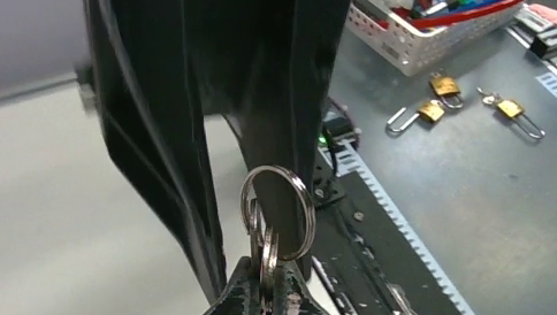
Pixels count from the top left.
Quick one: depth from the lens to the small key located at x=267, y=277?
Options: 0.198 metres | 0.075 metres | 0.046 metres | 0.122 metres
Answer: 0.122 metres
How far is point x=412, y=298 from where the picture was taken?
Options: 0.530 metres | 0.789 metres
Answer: 0.530 metres
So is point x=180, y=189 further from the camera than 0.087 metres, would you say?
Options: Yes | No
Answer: Yes
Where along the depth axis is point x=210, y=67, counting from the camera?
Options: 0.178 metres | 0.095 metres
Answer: 0.178 metres
